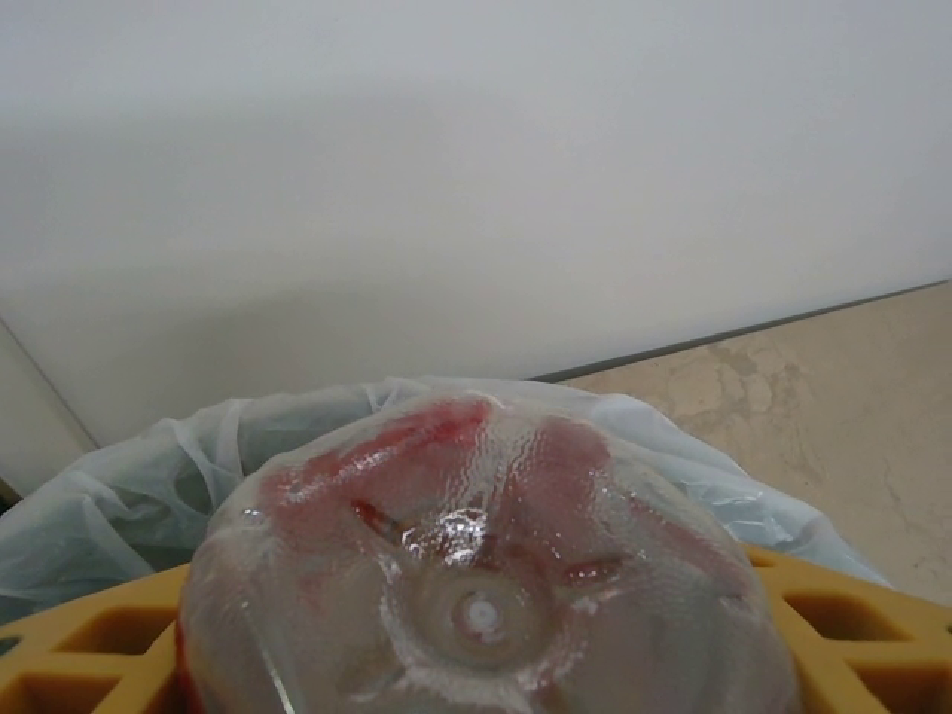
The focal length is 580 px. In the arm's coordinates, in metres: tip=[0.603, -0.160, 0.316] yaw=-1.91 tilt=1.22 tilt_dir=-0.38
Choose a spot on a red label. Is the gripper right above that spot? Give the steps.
Red label: at (460, 423)
Spot straight below the gripper: (475, 564)
Gap right in the image ≈ -0.004 m
Gap up in the image ≈ 0.004 m
Image right, in the arm's axes = (cos(yaw), sin(yaw)) = (cos(-1.91), sin(-1.91)) = (-0.333, -0.943)
Image up, in the arm's axes = (-sin(yaw), cos(yaw)) = (0.943, -0.333)
Move = gap right × image right + gap up × image up = -0.004 × (-0.333, -0.943) + 0.004 × (0.943, -0.333) = (0.005, 0.002) m
New position = tip + move = (0.603, -0.160) + (0.005, 0.002) = (0.608, -0.158) m
Length of the move = √(0.005² + 0.002²) = 0.005 m
Lined up (within 0.02 m)? 0.005 < 0.02, so yes
